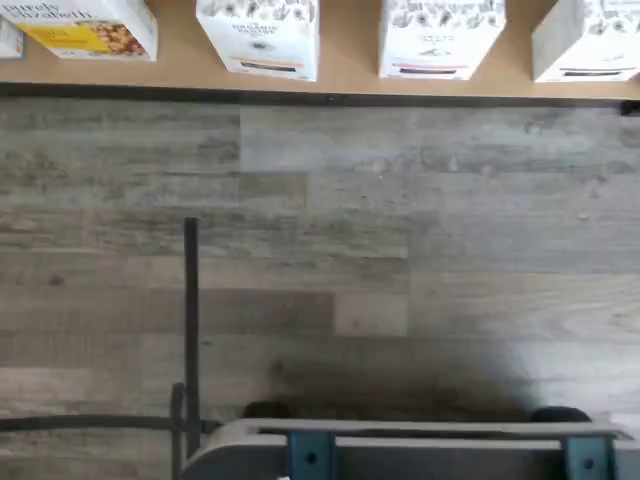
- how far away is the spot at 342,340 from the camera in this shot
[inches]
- 34.1 inches
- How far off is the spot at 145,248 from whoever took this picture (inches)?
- 34.7 inches
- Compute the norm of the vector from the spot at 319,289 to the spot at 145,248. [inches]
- 10.3 inches
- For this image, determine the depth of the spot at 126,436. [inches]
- 34.4 inches
